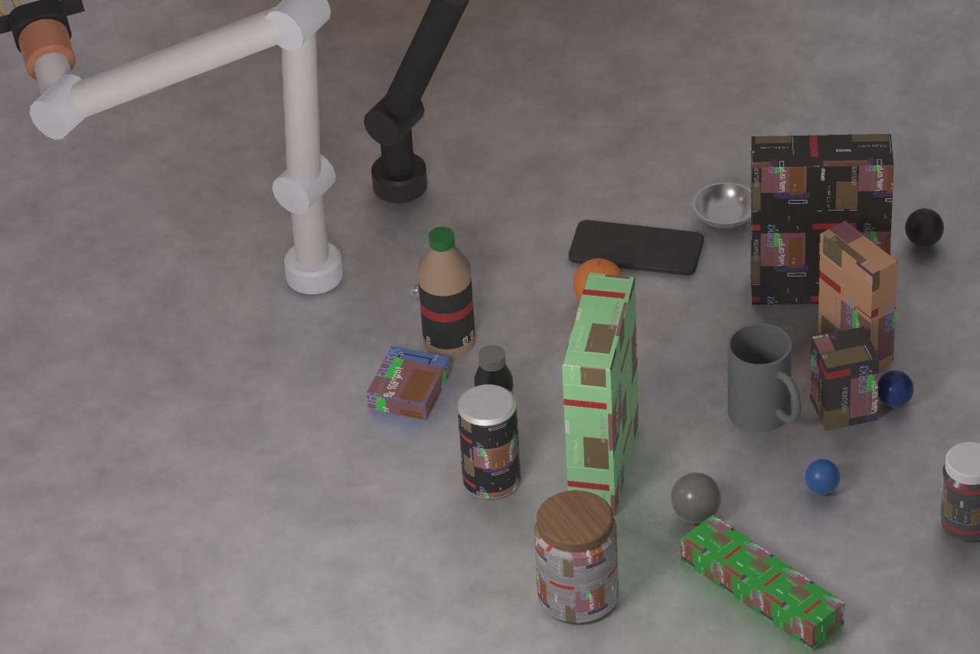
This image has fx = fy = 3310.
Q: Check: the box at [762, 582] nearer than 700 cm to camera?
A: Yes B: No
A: A: Yes
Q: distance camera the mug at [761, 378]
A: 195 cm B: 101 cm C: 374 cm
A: C: 374 cm
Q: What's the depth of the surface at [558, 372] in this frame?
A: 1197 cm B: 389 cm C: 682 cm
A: B: 389 cm
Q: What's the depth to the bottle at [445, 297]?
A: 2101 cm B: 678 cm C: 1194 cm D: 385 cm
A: D: 385 cm
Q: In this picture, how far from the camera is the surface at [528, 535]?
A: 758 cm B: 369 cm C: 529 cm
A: B: 369 cm
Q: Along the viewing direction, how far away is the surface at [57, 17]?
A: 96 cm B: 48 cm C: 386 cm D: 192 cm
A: C: 386 cm
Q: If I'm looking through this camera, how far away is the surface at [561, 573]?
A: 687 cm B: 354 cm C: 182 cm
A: B: 354 cm
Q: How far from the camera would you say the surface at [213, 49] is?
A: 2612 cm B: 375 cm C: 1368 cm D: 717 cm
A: B: 375 cm
